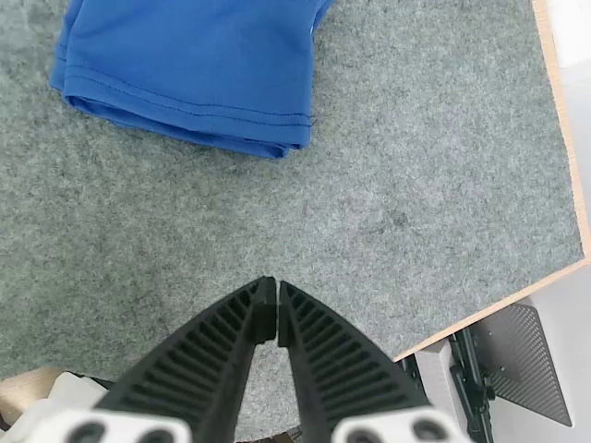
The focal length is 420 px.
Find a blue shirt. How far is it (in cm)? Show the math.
Location: (194, 64)
Endpoints: (60, 37), (311, 81)
Size in the image = sqrt((311 - 60)**2 + (81 - 37)**2) = 255 px
Actual size ~ 14.1 cm
Depth = focal length * actual size / size in the image = 420 * 14.1 / 255 = 23.2 cm
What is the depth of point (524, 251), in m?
0.372
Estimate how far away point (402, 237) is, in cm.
32.7
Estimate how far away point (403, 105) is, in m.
0.325
